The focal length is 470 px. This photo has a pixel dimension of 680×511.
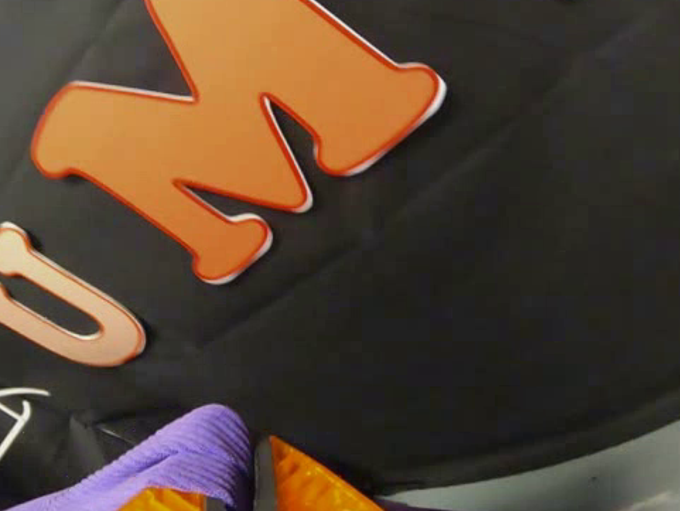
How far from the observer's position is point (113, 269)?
537mm

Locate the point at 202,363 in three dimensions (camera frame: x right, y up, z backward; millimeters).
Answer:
(-208, -192, -662)

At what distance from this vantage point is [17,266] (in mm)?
539

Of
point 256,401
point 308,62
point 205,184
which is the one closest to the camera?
point 308,62

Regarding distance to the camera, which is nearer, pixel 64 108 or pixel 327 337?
pixel 64 108

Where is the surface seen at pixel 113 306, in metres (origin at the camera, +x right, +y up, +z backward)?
(-0.320, -0.085, -0.584)

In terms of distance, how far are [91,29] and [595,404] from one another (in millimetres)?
1034

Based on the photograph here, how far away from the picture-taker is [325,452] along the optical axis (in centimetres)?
86.8

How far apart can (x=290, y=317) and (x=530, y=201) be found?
0.339 m

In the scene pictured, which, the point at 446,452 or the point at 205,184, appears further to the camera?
the point at 446,452

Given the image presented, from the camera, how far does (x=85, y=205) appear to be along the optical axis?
0.473 meters

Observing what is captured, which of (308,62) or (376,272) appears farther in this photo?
(376,272)

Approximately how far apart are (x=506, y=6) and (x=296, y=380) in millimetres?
627

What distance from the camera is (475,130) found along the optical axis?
41.3 centimetres

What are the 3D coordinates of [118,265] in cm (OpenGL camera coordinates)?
(-28.5, -1.5, -53.3)

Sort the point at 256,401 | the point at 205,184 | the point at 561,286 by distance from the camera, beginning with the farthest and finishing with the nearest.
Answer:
the point at 256,401 → the point at 561,286 → the point at 205,184

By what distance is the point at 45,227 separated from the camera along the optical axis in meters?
0.494

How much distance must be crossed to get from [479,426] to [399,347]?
0.336 metres

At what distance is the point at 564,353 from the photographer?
2.084 feet

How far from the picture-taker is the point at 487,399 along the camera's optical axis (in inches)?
28.35

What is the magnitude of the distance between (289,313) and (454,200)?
266mm

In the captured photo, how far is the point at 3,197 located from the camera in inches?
18.33

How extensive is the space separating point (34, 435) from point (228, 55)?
2.746 feet
